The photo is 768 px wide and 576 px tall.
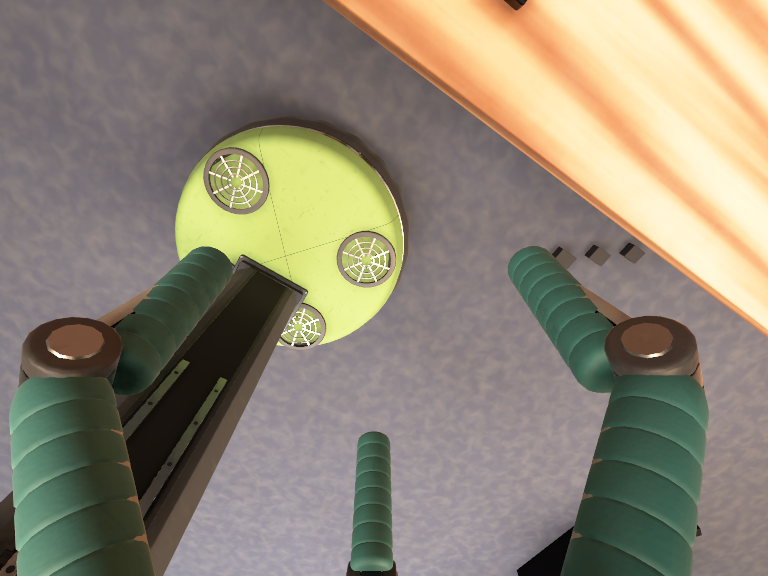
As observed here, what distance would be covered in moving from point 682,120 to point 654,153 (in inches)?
1.08

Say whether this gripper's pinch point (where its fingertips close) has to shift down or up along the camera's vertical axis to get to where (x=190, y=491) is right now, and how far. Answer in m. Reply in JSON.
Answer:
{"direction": "down", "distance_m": 0.203}

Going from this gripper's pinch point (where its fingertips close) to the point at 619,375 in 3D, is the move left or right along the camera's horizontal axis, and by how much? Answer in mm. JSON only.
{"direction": "right", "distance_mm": 48}

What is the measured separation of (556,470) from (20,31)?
2124 millimetres

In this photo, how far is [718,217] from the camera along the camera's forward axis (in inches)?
12.09

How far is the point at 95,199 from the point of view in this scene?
3.382 feet

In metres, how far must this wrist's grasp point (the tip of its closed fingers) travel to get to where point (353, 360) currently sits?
1.15

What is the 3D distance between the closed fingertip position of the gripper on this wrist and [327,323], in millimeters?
806

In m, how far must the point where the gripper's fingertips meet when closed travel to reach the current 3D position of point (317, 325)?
0.81

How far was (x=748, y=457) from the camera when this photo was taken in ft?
4.70

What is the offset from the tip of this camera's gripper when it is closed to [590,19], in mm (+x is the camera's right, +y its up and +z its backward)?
(146, 201, -123)

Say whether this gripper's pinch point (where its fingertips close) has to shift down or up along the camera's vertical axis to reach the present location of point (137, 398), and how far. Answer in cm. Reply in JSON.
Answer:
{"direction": "down", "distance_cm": 11.5}

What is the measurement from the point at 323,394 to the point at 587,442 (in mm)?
1016

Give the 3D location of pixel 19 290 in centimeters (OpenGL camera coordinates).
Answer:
(-113.2, -0.8, -114.2)

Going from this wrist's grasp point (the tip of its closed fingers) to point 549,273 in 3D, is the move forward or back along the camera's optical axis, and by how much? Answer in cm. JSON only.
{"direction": "back", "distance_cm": 3.2}

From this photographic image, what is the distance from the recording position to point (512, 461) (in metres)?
1.44

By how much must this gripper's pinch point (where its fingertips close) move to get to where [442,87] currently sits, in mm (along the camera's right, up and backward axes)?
(50, 174, -160)

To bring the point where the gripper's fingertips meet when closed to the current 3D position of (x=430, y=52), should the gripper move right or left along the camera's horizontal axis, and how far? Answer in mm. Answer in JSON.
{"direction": "right", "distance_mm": 37}

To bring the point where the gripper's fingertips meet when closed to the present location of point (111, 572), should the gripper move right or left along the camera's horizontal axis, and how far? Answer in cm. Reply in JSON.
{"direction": "left", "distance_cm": 3.1}

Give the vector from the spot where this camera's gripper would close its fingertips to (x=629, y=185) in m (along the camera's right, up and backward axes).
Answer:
(0.202, 0.100, -0.168)
